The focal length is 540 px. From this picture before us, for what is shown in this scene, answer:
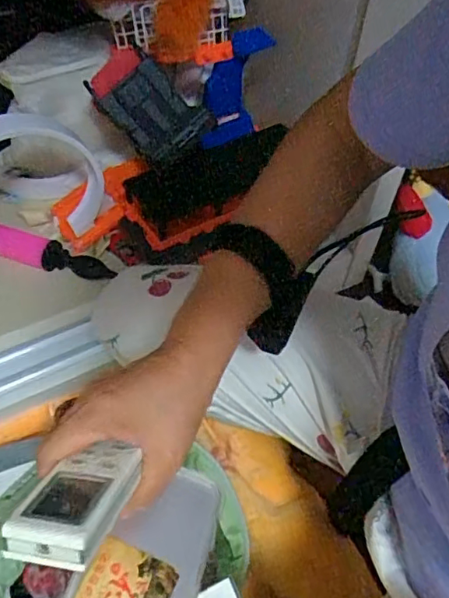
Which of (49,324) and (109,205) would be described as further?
(109,205)

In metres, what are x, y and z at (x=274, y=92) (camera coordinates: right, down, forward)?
(0.081, -0.336, 0.851)

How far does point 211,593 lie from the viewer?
1.209ft

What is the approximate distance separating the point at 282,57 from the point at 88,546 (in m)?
0.742

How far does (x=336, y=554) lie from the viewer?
2.081ft

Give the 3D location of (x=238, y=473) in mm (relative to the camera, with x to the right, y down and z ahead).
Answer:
(17, 212, 679)

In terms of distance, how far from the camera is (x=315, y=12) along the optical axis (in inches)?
29.87

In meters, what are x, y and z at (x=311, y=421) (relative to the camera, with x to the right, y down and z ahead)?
(0.081, 0.113, 0.511)

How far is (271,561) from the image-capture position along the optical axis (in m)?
0.608

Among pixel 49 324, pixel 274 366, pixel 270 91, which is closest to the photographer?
pixel 274 366

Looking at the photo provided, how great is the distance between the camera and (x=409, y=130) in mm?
343

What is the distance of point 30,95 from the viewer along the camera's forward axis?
895mm

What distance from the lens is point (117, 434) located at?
34.0 cm

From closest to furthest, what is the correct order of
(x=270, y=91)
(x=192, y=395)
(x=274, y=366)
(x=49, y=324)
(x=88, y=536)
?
1. (x=88, y=536)
2. (x=192, y=395)
3. (x=274, y=366)
4. (x=49, y=324)
5. (x=270, y=91)

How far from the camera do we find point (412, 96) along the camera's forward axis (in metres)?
0.330

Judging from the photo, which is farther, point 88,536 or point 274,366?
point 274,366

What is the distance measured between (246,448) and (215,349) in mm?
372

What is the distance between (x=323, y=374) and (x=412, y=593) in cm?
18.2

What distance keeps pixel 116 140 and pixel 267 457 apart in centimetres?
53.8

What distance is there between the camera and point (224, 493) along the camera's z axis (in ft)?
1.756

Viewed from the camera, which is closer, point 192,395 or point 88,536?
point 88,536

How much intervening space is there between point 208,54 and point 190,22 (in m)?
0.063

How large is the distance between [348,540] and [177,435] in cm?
39.7
